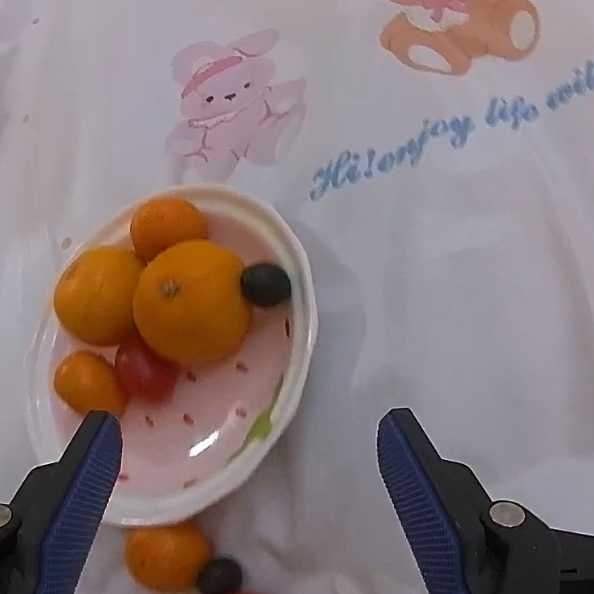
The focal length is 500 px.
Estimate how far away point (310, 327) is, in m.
0.218
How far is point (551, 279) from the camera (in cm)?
18.2
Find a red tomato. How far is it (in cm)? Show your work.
Location: (144, 376)
Endpoints: (116, 351), (170, 395)
Size in the image = sqrt((170 - 116)**2 + (395 - 351)**2) = 70 px
Physical size ~ 3.8 cm
Depth = focal length * physical size / size in the image = 500 * 3.8 / 70 = 27.1 cm
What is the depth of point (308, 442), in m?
0.216
